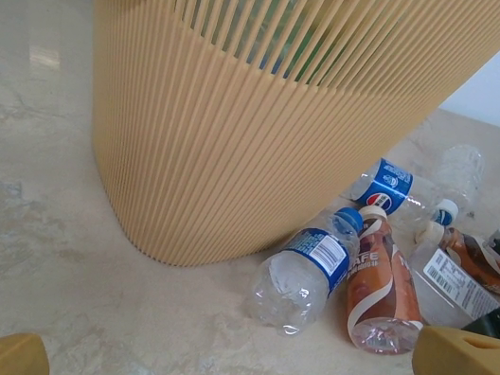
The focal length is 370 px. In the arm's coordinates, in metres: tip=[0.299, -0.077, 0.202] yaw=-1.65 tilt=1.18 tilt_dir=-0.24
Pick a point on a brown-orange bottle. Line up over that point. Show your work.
Brown-orange bottle: at (381, 294)
Going straight down, the gripper lands: below the image
Error right in the image ≈ 0.183 m
Error up in the image ≈ 0.109 m
Image right, in the arm's axes = (cos(yaw), sin(yaw)) = (cos(-1.65), sin(-1.65)) = (-0.079, -0.997)
Image up, in the arm's axes = (-sin(yaw), cos(yaw)) = (0.997, -0.079)
Move = error right × image right + error up × image up = 0.183 × (-0.079, -0.997) + 0.109 × (0.997, -0.079) = (0.094, -0.191) m
Target = tip + move = (0.299, -0.077) + (0.094, -0.191) = (0.393, -0.268) m
Distance to move = √(0.094² + (-0.191)²) = 0.213 m
Lined up to begin with (within 0.02 m)? 0.213 ≥ 0.02, so no
